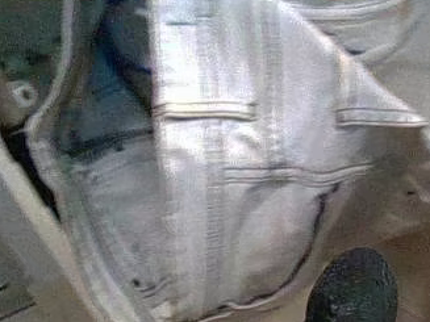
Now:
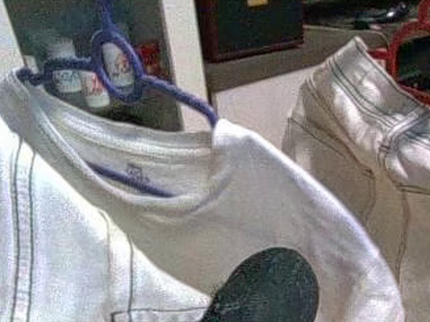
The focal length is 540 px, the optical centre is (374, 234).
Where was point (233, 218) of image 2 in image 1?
[421, 58]
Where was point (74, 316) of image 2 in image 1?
[309, 116]
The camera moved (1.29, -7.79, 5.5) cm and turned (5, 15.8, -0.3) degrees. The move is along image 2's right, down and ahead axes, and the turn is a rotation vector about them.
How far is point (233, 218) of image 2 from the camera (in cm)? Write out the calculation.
Same point in image 1: (421, 58)
Lens distortion: small
Corrected for the turn = (421, 58) rotated by (-5, -15.8, 0.3) degrees = (272, 107)
Shift in y = 107 - 218 = -111 px
Pixels from centre = 107 - 234 = -127 px
Depth = (focal length · move down - pixels from centre · move ahead) / shift = (540 · (-7.79) - (-127) · 5.5) / (-111) = (-4206.6 - (-698.5)) / (-111) = -3508.1 / (-111) = 31.6 cm
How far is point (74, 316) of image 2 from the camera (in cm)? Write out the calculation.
Same point in image 1: (309, 116)
Lens distortion: small
Corrected for the turn = (309, 116) rotated by (-5, -15.8, 0.3) degrees = (151, 157)
Shift in y = 157 - 316 = -159 px
Pixels from centre = 157 - 234 = -77 px
Depth = (focal length · move down - pixels from centre · move ahead) / shift = (540 · (-7.79) - (-77) · 5.5) / (-159) = (-4206.6 - (-423.5)) / (-159) = -3783.1 / (-159) = 23.8 cm
